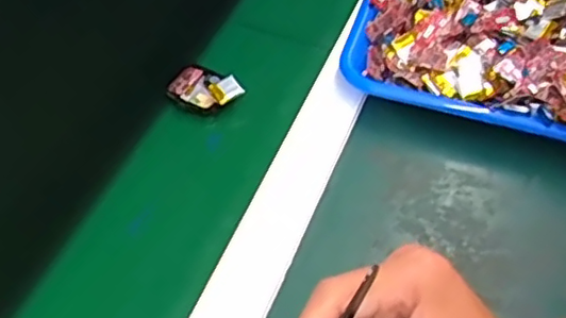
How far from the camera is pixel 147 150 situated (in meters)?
0.497

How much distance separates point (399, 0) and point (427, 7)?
25mm

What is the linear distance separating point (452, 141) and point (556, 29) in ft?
0.401

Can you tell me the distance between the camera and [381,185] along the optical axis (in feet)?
1.504

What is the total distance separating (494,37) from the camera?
0.503 metres

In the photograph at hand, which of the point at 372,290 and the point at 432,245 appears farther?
the point at 432,245

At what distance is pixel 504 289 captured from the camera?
0.410 m

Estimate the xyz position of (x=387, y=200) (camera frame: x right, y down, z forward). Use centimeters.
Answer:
(7.2, 2.9, 45.2)

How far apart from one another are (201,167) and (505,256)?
8.65 inches

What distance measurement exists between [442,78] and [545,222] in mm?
127

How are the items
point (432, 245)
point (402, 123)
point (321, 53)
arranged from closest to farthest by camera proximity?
point (432, 245) < point (402, 123) < point (321, 53)

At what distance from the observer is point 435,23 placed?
49.2 cm

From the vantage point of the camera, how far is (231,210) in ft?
1.500

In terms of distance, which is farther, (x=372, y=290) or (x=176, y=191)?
(x=176, y=191)

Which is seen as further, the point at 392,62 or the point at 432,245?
the point at 392,62

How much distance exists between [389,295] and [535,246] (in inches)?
7.07

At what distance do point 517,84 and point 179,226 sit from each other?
0.839 ft

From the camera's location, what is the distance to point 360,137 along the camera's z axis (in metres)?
0.476

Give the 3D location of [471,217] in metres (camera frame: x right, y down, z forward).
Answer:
(0.128, 0.040, 0.440)

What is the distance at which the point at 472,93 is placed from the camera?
473 mm

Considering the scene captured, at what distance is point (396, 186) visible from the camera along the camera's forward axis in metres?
0.457

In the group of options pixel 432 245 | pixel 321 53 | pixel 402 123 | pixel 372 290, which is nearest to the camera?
pixel 372 290

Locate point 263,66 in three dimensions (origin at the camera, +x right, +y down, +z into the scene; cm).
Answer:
(-1.4, -7.1, 51.4)
